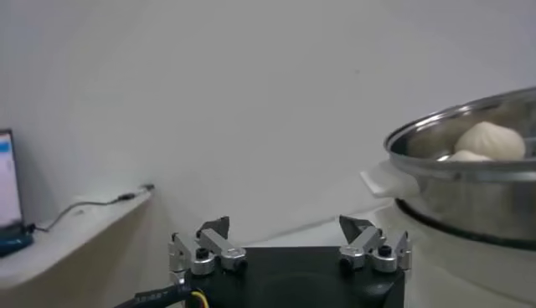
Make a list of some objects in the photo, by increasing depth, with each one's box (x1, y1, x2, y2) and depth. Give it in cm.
- metal steamer pot: [361, 88, 536, 249], 21.5 cm
- white steamed bun: [447, 150, 492, 162], 31.1 cm
- white steamed bun: [455, 121, 526, 160], 35.1 cm
- laptop: [0, 129, 33, 256], 51.0 cm
- black cable: [34, 184, 155, 233], 67.3 cm

